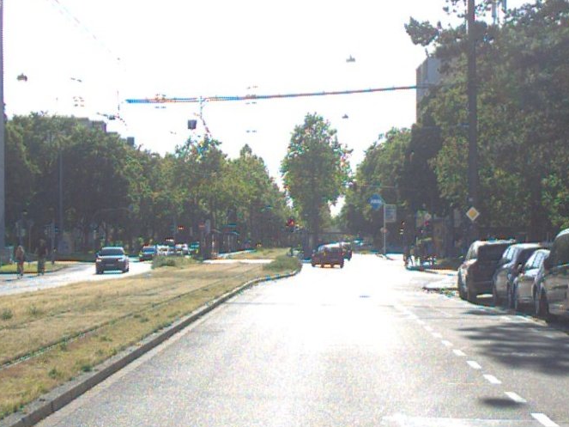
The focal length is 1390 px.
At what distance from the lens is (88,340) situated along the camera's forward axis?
805 inches

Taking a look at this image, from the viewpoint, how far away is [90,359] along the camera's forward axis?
17.2 metres

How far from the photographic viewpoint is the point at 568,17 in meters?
54.2

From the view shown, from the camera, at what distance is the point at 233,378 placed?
16.6m

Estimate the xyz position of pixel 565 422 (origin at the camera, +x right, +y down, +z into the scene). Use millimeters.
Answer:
(2657, 1879, 12984)

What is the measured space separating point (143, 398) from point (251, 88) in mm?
39824

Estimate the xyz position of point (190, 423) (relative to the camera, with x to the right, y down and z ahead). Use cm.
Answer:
(-85, 180, 1248)

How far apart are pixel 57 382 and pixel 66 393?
735 millimetres

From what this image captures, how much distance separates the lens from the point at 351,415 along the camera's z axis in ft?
43.3

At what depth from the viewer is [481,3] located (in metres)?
54.3

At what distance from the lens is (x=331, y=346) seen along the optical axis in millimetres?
21541

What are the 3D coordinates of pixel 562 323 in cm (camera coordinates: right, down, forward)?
(574, 216, 2834)

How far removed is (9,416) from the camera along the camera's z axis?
11738mm

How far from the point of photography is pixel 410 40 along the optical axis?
56822mm
